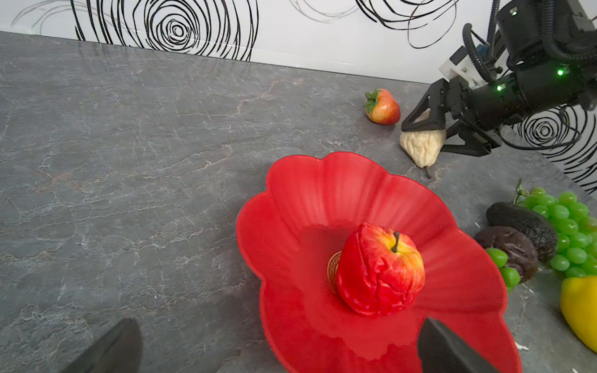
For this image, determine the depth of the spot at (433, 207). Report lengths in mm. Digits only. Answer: 359
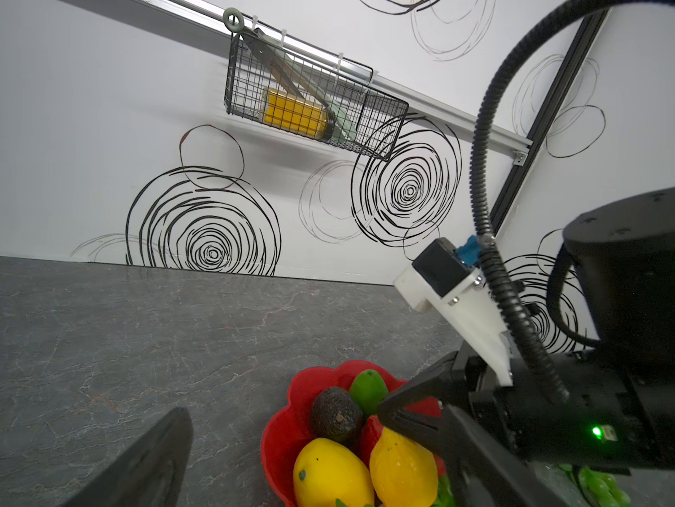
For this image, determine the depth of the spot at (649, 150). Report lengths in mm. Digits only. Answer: 629
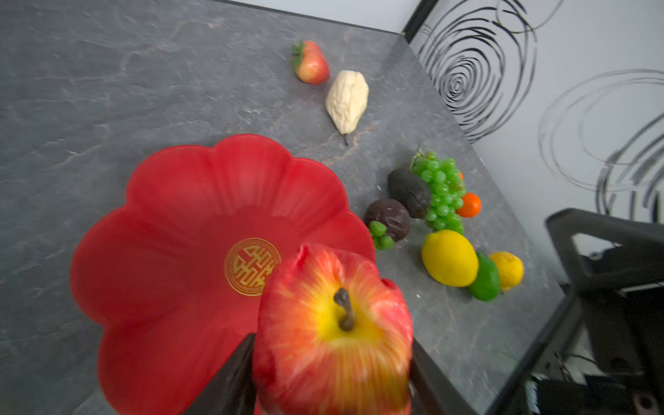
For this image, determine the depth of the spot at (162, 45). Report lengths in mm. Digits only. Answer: 324
